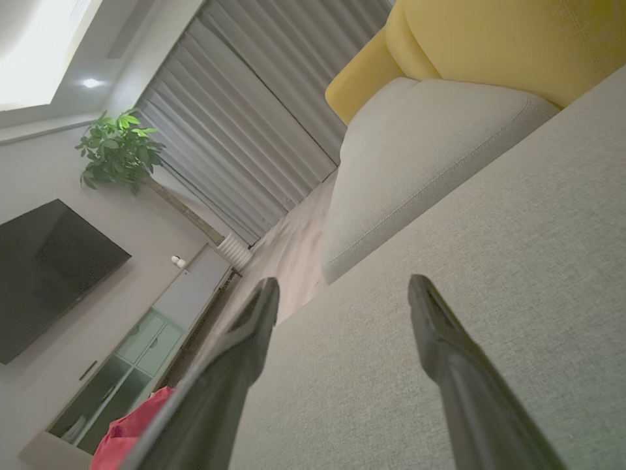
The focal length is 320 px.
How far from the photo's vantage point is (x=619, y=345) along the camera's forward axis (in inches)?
5.69

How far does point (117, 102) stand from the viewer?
12.681ft

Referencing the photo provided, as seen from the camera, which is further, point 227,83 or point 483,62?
point 227,83

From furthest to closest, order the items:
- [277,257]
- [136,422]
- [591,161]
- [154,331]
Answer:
[277,257] → [154,331] → [136,422] → [591,161]

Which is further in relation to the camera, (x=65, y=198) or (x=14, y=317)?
(x=65, y=198)

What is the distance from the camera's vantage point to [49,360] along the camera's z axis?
6.888 feet

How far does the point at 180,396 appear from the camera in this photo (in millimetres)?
67

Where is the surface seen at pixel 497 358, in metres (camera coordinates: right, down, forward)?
(0.117, 0.078, 0.189)

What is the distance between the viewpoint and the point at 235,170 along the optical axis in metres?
4.16

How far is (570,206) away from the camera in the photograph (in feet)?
0.77

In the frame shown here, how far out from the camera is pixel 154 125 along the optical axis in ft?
13.19

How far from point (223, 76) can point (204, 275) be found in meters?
2.19

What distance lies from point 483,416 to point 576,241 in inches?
8.38

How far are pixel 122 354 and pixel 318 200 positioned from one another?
211.5cm

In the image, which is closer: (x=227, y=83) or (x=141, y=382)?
(x=141, y=382)

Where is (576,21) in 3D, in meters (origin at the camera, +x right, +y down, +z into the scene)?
(0.365, -0.299, 0.424)

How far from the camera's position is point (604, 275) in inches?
6.89

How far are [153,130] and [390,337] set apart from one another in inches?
167.81

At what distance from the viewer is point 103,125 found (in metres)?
3.30

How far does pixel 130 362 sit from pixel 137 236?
4.937ft

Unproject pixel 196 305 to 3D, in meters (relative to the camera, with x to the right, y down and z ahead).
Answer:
(-0.983, 0.603, 2.765)

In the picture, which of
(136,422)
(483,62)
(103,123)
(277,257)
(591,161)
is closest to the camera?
(591,161)

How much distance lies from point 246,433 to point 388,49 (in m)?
2.76
